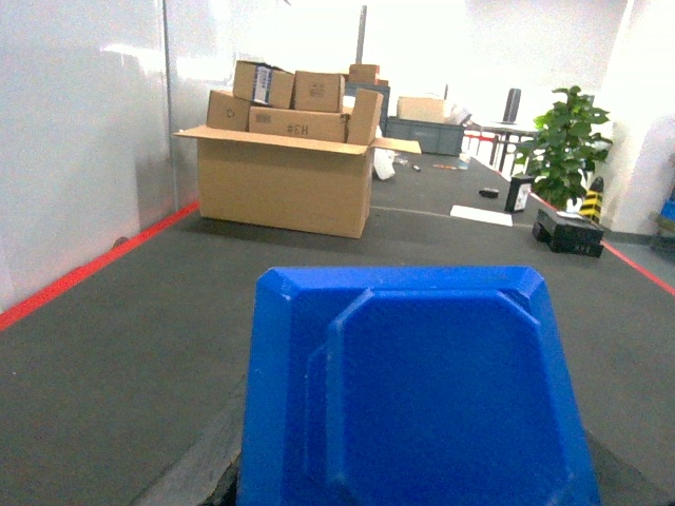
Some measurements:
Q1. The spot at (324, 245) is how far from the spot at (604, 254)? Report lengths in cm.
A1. 83.9

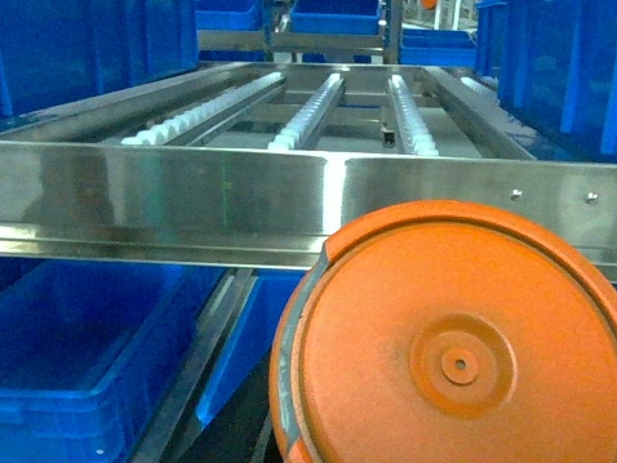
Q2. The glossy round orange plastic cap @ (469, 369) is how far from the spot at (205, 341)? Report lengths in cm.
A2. 107.4

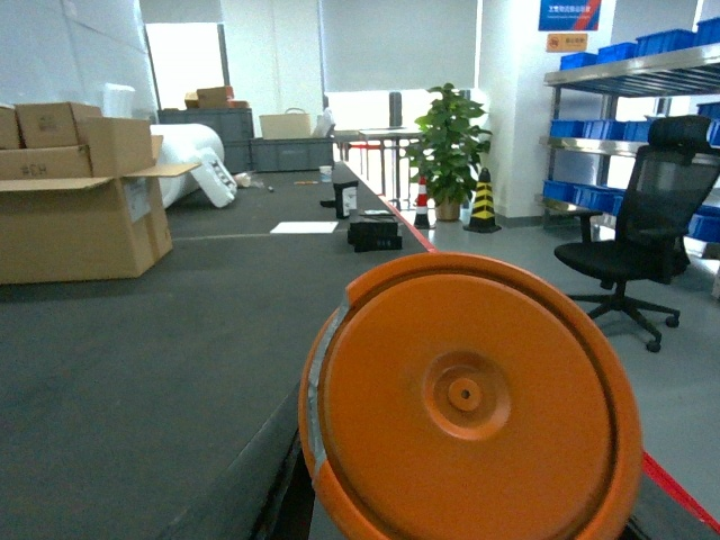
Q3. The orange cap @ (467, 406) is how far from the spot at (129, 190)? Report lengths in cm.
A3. 121.2

